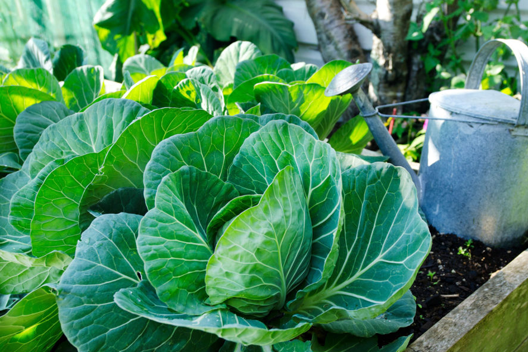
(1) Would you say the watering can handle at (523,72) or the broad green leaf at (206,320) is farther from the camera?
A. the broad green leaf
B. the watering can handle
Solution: B
